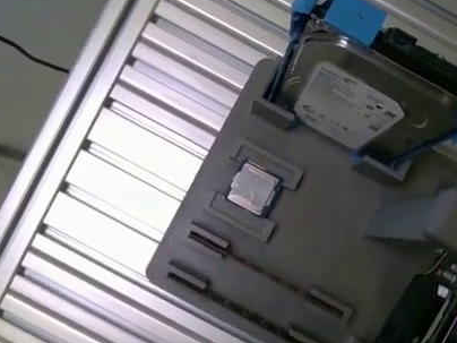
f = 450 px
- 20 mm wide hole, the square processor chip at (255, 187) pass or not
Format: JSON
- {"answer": false}
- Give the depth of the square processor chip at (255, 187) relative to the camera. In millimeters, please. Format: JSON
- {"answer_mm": 352}
